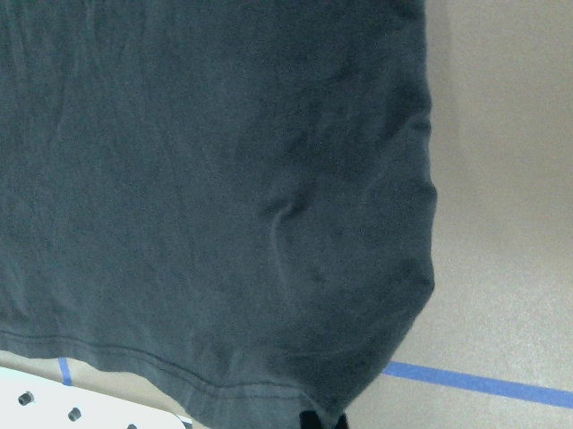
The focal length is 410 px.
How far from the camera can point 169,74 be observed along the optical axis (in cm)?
24.2

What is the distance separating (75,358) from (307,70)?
0.938 ft

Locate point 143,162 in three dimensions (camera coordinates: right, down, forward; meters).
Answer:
(-0.092, -0.033, 0.264)

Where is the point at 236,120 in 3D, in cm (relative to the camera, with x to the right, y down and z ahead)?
(-2.8, -5.2, 23.1)

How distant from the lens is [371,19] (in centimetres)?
19.8

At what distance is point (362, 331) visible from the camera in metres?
0.224

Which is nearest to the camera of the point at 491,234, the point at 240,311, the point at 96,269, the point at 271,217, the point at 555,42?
the point at 555,42

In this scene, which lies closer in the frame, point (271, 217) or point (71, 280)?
point (271, 217)

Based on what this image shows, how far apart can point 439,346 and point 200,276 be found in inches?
5.89

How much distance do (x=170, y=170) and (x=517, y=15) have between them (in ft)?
0.654

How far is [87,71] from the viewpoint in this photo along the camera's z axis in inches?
10.39

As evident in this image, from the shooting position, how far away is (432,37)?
0.194 meters

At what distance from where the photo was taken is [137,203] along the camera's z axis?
27.3cm

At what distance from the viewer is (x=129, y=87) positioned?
0.836 feet

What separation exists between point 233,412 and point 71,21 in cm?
26.8

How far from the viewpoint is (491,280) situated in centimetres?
21.4

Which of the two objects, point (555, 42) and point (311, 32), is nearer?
point (555, 42)

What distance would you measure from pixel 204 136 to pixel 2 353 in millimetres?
311

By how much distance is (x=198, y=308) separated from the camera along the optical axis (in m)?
0.272

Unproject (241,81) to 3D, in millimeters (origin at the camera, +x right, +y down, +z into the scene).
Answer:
(-25, -72, 225)

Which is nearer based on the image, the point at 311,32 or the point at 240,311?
the point at 311,32

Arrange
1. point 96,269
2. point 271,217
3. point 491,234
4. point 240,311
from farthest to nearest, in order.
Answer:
point 96,269 → point 240,311 → point 271,217 → point 491,234

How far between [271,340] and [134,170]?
0.456 ft
